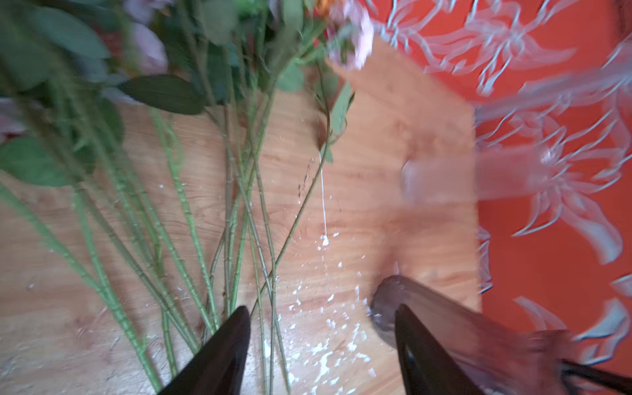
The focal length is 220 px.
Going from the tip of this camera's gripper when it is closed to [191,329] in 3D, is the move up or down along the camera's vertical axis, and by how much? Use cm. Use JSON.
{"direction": "down", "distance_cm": 7.7}

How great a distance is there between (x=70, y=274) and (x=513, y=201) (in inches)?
34.87

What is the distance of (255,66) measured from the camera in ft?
0.815

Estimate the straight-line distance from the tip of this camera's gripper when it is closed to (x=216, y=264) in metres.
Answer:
0.181

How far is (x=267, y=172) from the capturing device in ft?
0.903

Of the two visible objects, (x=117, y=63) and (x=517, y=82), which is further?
(x=517, y=82)

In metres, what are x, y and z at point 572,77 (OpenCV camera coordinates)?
(0.622, -0.260, 0.545)

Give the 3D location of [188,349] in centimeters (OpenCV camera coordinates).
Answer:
(-13.0, 14.6, 21.6)

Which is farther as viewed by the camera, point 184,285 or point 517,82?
point 517,82

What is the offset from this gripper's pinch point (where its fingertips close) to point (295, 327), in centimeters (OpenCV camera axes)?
(-3.2, 11.4, 18.9)

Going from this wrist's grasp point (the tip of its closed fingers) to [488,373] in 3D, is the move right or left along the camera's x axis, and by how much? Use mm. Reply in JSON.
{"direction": "right", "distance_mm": 176}

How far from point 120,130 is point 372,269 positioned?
359mm

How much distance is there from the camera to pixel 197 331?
0.724 ft

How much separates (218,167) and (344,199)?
185mm

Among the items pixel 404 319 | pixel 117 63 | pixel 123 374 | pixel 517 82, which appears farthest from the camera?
pixel 517 82

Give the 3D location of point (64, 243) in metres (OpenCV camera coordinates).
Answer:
(-0.201, 0.039, 0.173)

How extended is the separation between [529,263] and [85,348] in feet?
2.839

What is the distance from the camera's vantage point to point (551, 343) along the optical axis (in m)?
0.228

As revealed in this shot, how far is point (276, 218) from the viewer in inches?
10.96

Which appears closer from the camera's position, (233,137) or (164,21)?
(164,21)

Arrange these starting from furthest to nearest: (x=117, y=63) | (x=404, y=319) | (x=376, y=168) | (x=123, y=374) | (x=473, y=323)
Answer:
(x=376, y=168)
(x=473, y=323)
(x=123, y=374)
(x=117, y=63)
(x=404, y=319)

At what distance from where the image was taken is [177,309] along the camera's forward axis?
0.684 feet

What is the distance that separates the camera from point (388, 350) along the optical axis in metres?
0.381

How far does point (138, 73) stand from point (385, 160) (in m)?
0.356

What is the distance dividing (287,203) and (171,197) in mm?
127

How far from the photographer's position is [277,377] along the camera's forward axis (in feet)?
0.870

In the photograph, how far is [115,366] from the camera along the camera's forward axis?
18.5 cm
